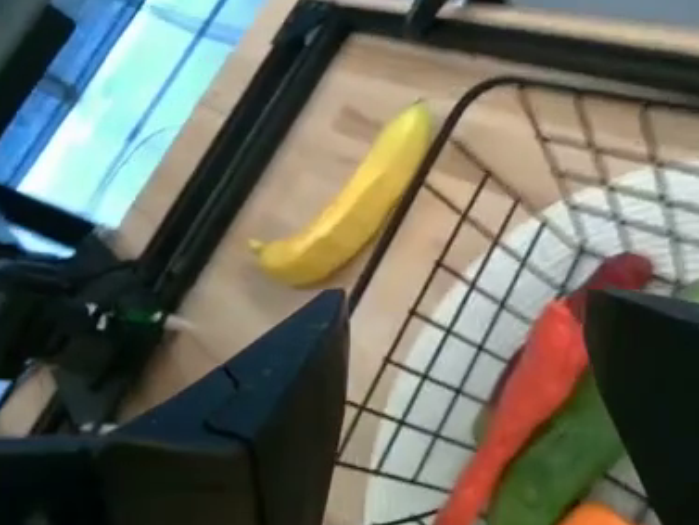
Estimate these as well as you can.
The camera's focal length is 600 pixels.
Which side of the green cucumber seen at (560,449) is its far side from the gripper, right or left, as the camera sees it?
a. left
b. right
b
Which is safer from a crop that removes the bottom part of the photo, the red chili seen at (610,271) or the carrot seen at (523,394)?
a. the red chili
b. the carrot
a
